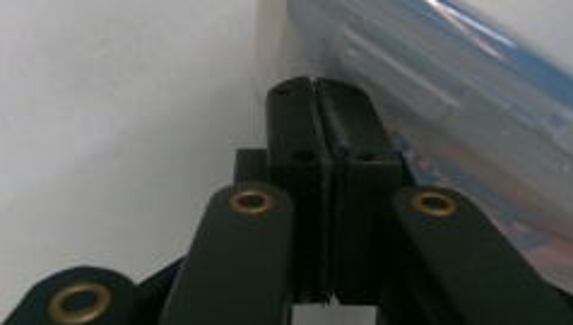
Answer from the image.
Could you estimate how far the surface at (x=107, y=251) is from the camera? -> Approximately 11.8 centimetres
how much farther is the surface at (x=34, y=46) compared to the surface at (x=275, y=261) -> Approximately 6.8 centimetres
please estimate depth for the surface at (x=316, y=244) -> Approximately 8.5 centimetres
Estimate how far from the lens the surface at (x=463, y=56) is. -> Approximately 9.4 centimetres
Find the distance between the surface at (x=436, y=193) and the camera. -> Approximately 7.9 centimetres
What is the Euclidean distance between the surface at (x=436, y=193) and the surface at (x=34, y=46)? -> Approximately 11.0 centimetres
